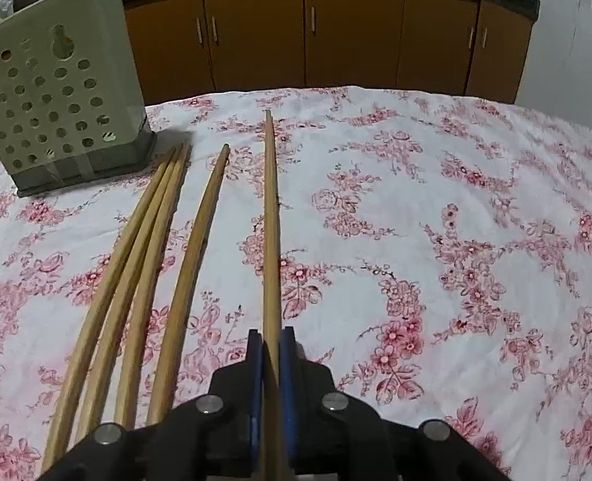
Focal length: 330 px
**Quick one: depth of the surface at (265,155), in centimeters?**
About 22.4 centimeters.

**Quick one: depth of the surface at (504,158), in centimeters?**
About 24.6 centimeters.

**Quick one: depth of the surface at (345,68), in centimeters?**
About 126.4 centimeters.

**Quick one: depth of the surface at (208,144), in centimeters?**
About 24.1 centimeters.

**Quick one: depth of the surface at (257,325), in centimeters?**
About 13.7 centimeters.

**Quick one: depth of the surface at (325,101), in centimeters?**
About 29.6 centimeters.

